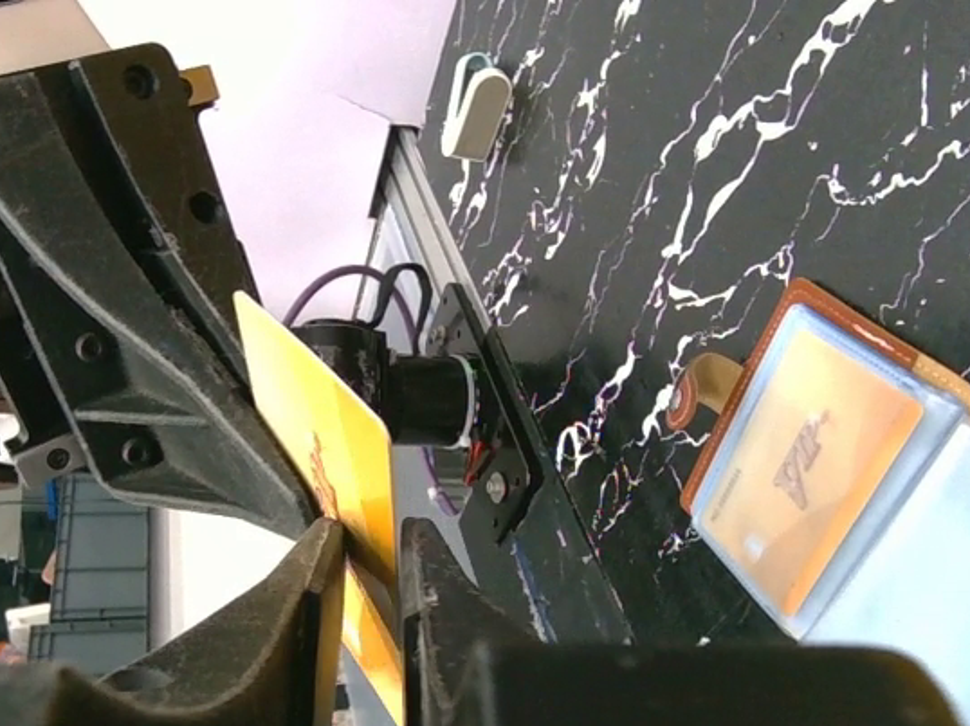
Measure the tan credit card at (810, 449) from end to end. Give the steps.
Real size ≈ 8.4 cm
Endpoints: (737, 564), (864, 367)
Size in pixels = √((864 − 737)² + (564 − 367)²) = 234 px
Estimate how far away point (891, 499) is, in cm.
23.1
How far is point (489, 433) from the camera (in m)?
0.515
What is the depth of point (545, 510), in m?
0.456
